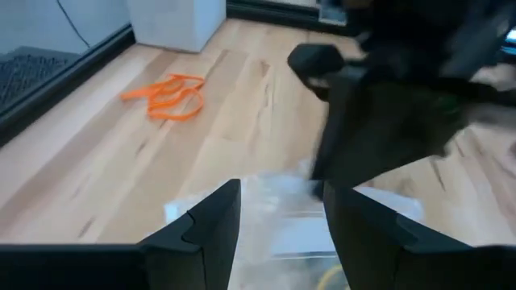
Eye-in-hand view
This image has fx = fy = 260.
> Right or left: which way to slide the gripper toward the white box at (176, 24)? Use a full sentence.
Relative to the gripper, the white box at (176, 24) is on the left.
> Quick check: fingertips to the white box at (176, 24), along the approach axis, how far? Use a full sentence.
Depth-wise, along the approach, the white box at (176, 24) lies in front of the fingers by 0.311 m.
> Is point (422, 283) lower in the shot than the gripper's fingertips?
Yes.
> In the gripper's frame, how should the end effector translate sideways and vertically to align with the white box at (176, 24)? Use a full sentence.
Move the gripper 0.131 m to the left and 0.094 m up.
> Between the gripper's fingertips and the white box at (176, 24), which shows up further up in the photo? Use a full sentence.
The white box at (176, 24) is further up in the photo.
